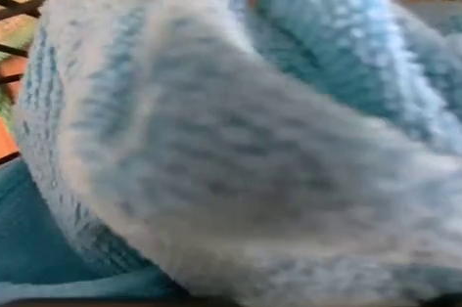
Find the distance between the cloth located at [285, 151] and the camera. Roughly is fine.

5 centimetres

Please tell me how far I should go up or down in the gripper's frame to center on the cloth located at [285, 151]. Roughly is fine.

Up 4 centimetres

